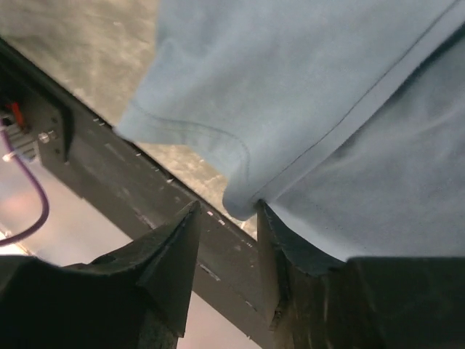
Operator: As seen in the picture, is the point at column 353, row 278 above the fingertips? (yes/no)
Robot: no
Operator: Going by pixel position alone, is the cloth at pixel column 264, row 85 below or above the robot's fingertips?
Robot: above
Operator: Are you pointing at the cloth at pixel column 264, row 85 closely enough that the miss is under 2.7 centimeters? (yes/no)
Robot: no
